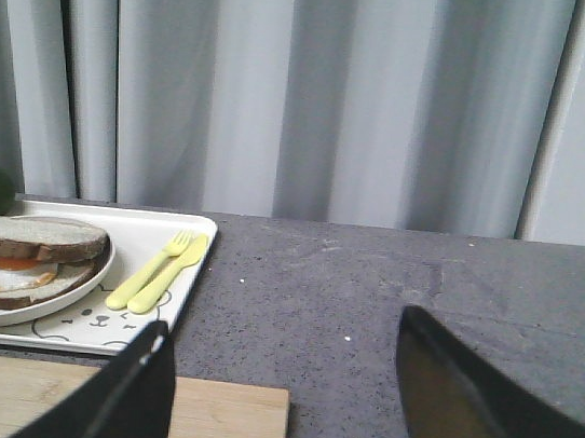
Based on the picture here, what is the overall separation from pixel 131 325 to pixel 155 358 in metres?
0.41

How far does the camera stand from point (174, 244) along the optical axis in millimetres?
619

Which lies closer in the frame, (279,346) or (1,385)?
(1,385)

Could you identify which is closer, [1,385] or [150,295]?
[1,385]

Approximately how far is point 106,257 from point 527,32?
54.0 cm

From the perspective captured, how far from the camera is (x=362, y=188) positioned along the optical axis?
739mm

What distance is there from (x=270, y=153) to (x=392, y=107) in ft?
0.55

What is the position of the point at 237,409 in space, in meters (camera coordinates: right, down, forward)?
(-0.039, 0.137, 0.386)

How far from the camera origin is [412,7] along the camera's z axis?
2.057ft

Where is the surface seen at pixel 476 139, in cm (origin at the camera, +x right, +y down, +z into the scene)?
(24.3, -10.5, 71.0)

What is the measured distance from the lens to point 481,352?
0.49 meters

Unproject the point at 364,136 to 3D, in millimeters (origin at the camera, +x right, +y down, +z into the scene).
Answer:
(96, -110, 710)

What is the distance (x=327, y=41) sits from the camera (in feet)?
2.19

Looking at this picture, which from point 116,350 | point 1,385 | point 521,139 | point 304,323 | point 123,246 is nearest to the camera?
point 1,385

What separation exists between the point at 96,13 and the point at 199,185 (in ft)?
0.86

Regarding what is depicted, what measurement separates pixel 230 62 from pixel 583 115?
435 millimetres

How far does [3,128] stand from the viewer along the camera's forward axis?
75.8 cm

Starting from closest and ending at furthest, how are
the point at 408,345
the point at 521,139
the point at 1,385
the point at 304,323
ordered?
the point at 408,345, the point at 1,385, the point at 304,323, the point at 521,139

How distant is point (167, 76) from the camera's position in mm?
684

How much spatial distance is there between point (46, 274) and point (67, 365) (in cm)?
12.5

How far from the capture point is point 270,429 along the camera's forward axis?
0.37 m

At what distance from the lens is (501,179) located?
0.70 meters

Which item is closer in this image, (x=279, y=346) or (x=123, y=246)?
(x=279, y=346)
